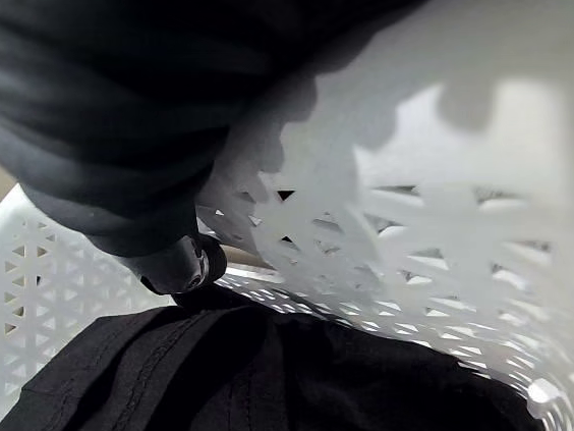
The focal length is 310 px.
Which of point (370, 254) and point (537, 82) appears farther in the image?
point (370, 254)

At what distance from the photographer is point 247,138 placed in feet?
0.202

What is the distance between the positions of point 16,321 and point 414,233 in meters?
0.216

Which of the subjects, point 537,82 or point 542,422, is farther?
point 542,422

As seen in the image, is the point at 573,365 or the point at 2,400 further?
the point at 2,400

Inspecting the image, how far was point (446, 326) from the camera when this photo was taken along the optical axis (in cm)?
9.7

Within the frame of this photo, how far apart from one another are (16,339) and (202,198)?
170 mm

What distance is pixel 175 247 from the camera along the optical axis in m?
0.080

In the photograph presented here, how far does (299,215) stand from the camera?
0.075 m

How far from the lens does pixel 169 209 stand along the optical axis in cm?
6.5

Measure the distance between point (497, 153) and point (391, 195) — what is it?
0.060 feet

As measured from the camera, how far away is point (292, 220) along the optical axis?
0.078m

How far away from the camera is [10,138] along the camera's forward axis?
4.9 centimetres

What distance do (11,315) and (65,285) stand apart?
0.096ft

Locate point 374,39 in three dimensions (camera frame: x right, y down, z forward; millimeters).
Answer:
(11, -23, 41)

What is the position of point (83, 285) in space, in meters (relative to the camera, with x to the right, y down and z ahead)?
(-0.131, 0.045, 0.197)

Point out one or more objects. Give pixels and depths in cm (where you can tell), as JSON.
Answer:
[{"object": "wall", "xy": [429, 226], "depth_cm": 6.2}, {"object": "black cloth", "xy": [257, 389]}]

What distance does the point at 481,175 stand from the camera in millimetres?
48
